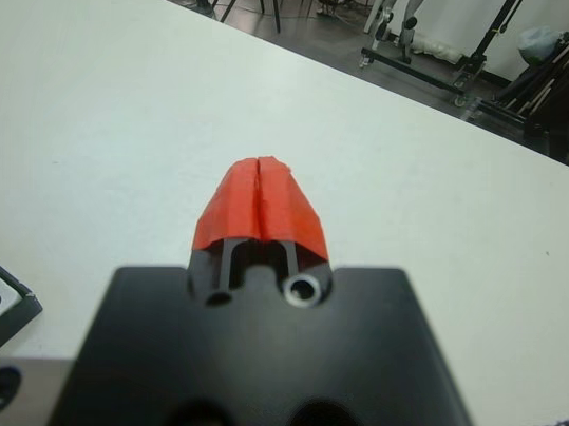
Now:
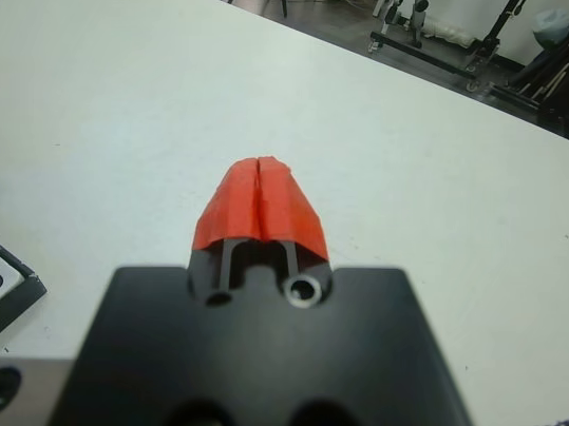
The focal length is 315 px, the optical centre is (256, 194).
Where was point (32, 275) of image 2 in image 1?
[29, 294]
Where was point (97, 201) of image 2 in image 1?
[93, 219]
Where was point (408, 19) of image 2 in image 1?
[397, 36]
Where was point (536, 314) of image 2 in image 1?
[518, 329]
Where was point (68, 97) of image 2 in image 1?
[65, 115]
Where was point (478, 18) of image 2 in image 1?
[465, 35]
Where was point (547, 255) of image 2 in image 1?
[528, 271]
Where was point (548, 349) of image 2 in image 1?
[529, 363]
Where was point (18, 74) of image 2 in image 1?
[16, 92]
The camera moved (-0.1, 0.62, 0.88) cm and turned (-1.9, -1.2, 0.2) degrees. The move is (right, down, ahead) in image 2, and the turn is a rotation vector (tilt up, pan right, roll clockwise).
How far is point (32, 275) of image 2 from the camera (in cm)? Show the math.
Match in image 1: (29, 294)
Lens distortion: small
With the camera's turn undone = (29, 294) rotated by (1.9, 1.2, -0.2) degrees = (41, 282)
Shift in x = 41 - 32 = 9 px, too small to triangulate
Estimated depth ≈ 16.9 cm
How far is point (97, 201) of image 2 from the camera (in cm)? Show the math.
Match in image 1: (93, 219)
Lens distortion: small
With the camera's turn undone = (93, 219) rotated by (1.9, 1.2, -0.2) degrees = (102, 209)
Shift in y = 209 - 201 = 8 px, too small to triangulate
Estimated depth ≈ 23.5 cm
